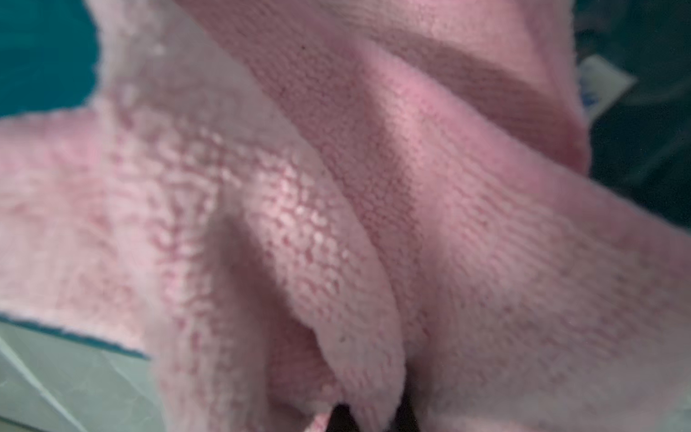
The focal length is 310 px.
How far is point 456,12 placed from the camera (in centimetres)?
7.8

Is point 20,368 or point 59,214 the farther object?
point 20,368

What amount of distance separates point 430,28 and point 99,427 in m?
0.250

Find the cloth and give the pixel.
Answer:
(338, 181)

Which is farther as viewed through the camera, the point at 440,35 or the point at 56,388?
the point at 56,388

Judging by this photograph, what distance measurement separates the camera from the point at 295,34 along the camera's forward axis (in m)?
0.068

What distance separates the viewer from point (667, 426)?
0.159 meters

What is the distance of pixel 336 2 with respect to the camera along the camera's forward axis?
3.05 inches

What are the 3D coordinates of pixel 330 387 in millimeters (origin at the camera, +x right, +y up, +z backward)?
(-3, -39, -76)

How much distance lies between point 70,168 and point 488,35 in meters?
0.094

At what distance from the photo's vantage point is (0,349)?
6.68 inches

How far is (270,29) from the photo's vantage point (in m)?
0.068

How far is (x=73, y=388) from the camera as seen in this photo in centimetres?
17.5

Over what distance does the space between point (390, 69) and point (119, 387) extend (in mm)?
207

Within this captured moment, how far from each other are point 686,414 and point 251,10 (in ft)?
0.860

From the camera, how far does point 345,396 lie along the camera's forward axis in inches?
2.80

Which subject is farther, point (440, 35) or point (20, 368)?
point (20, 368)

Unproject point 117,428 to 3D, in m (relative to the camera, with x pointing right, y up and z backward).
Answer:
(-0.130, -0.114, -0.181)
